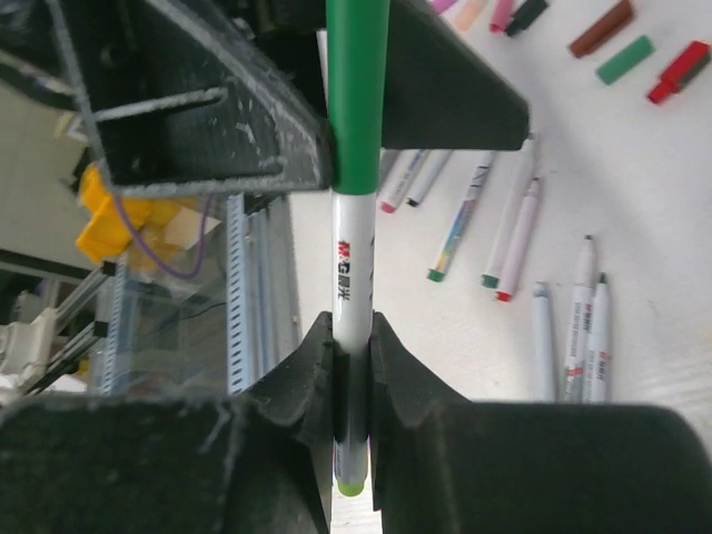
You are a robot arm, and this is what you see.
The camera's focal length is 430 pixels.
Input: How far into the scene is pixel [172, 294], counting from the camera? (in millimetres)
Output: Its depth is about 649 millimetres.
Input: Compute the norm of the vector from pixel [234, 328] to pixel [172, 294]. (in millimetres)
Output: Straight line: 209 millimetres.
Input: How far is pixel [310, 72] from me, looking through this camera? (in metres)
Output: It's 0.182 metres away.
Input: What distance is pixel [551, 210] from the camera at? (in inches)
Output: It's about 11.0 inches away.
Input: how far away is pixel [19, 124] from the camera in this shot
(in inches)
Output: Around 94.1 inches.
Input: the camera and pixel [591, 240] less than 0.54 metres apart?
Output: yep
